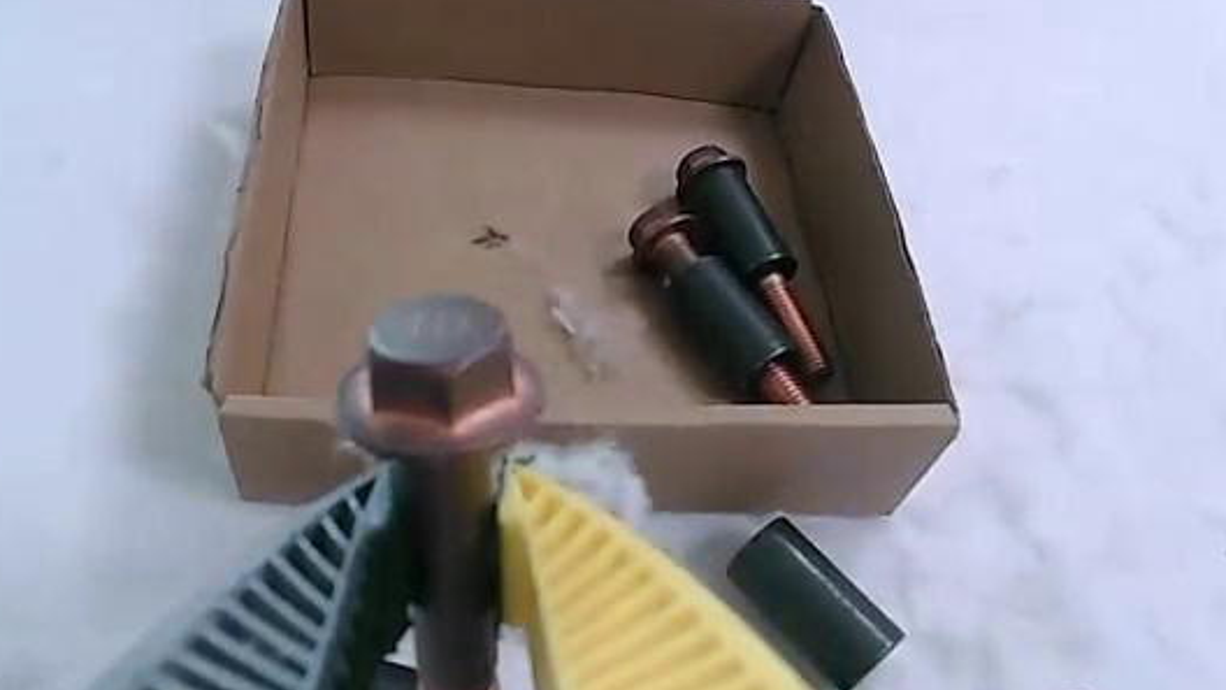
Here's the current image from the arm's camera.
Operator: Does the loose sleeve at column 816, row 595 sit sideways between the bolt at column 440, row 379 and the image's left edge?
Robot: No
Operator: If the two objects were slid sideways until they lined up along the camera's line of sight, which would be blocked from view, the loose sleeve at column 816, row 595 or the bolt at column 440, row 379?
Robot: The loose sleeve
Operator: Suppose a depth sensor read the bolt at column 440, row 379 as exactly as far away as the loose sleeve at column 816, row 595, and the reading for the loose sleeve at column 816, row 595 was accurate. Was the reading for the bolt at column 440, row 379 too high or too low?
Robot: Too high
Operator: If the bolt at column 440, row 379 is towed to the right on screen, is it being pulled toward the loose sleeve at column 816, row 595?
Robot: Yes
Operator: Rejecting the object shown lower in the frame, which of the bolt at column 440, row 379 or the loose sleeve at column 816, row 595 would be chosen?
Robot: The bolt
